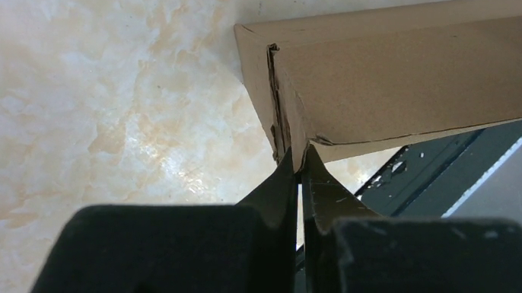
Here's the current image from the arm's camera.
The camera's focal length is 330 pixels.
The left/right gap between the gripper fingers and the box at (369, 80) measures 2.7 centimetres right.
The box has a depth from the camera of 13.3 centimetres.
